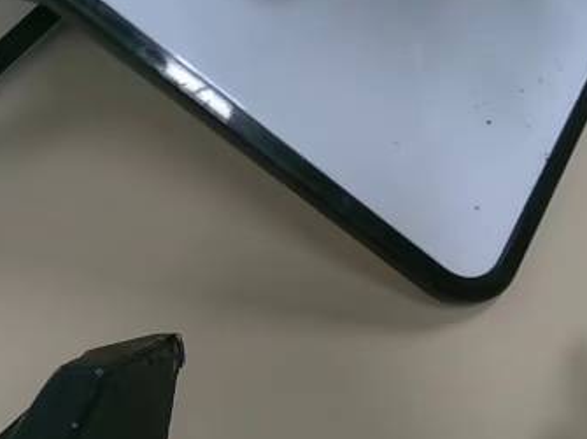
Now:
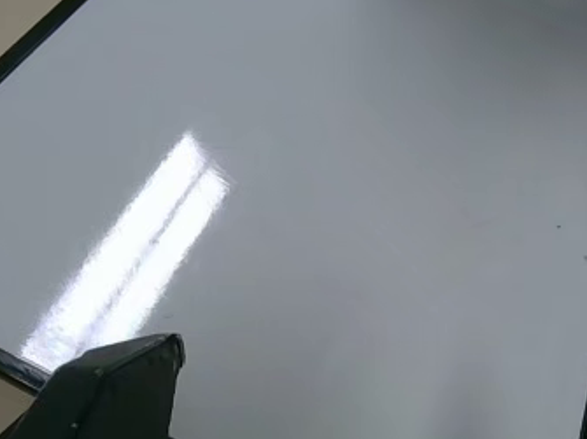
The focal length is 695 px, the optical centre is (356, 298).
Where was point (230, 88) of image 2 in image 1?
out of view
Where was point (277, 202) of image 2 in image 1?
out of view
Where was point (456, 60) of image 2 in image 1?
out of view
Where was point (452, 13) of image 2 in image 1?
out of view
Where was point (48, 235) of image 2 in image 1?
out of view
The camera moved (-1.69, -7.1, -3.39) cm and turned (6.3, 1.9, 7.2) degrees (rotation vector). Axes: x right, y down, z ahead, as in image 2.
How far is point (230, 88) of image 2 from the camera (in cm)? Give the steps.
Match in image 1: out of view, so can't triangulate
Depth by eye ~ 20.3 cm
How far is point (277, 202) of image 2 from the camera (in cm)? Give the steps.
Match in image 1: out of view, so can't triangulate
Depth by eye ~ 19.8 cm
